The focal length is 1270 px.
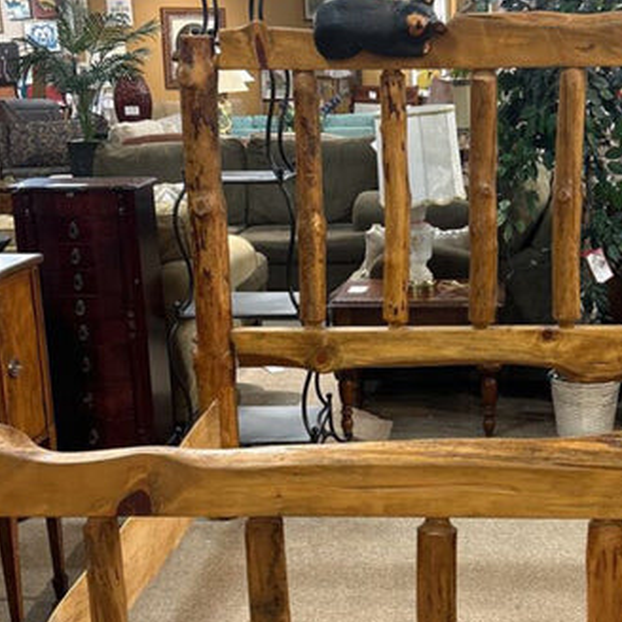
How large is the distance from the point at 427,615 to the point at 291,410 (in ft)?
10.6

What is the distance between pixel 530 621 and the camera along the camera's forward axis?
3179mm

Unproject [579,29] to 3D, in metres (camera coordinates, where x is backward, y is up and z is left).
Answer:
(-3.04, 0.67, -0.64)

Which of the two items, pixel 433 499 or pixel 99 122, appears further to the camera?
pixel 99 122

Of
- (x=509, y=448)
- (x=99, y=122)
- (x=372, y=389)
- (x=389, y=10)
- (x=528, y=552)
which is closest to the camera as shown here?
(x=509, y=448)

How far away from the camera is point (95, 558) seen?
1776 millimetres

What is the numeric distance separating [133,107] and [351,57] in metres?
7.28

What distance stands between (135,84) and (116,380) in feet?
22.3

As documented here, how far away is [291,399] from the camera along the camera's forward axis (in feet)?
18.0

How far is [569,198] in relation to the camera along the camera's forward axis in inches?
126

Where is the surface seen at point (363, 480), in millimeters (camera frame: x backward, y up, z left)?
(-1700, -229, -70)

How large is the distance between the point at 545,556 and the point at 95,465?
217 cm

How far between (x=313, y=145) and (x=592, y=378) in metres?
0.96

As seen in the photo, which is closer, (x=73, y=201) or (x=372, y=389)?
(x=73, y=201)

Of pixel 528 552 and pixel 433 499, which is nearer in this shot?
pixel 433 499

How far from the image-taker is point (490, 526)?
3.92 m

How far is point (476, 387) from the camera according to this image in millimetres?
5419

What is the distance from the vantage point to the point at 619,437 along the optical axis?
1695 mm

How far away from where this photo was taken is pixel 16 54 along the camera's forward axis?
768 inches

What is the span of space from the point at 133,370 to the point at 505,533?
134 cm

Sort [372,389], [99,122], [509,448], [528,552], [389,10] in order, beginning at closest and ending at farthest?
[509,448], [389,10], [528,552], [372,389], [99,122]

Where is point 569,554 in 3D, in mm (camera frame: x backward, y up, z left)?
(-3617, -711, -754)

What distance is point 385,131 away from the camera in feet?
10.6
